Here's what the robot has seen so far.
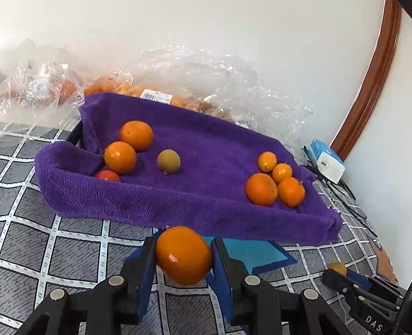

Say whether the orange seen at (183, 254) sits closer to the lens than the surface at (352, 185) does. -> yes
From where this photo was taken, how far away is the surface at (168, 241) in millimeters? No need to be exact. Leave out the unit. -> 100
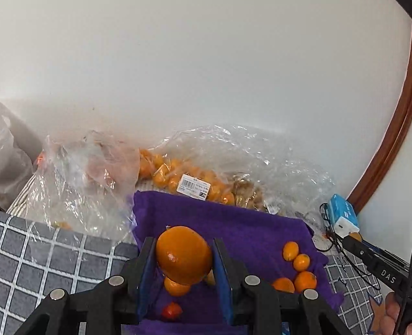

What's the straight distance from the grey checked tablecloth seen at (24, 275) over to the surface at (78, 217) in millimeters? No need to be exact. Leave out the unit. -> 118
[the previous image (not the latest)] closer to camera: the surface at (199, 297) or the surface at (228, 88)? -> surface at (199, 297)
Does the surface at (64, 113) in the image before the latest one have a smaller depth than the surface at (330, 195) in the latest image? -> yes
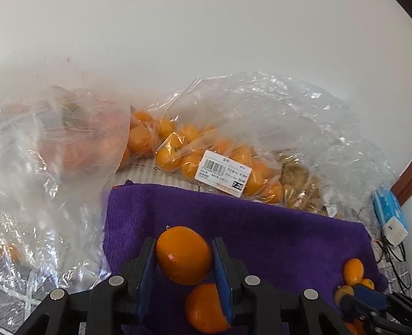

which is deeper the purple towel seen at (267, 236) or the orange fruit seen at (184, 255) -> purple towel
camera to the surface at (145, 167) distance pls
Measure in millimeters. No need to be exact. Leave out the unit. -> 224
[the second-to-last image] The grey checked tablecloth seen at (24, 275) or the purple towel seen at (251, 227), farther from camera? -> purple towel
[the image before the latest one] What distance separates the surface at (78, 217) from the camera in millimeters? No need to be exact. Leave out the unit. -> 231
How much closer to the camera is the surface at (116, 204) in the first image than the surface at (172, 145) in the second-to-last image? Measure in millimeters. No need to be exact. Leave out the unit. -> 247
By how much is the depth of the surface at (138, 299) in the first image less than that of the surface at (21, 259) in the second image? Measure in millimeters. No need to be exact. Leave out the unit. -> 91
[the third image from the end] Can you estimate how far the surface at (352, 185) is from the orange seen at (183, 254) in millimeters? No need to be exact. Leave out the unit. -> 707
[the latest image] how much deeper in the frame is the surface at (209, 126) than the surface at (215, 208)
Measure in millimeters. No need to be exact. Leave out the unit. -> 61
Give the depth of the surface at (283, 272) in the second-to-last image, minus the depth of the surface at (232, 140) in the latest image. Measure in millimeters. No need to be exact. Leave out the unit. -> 50
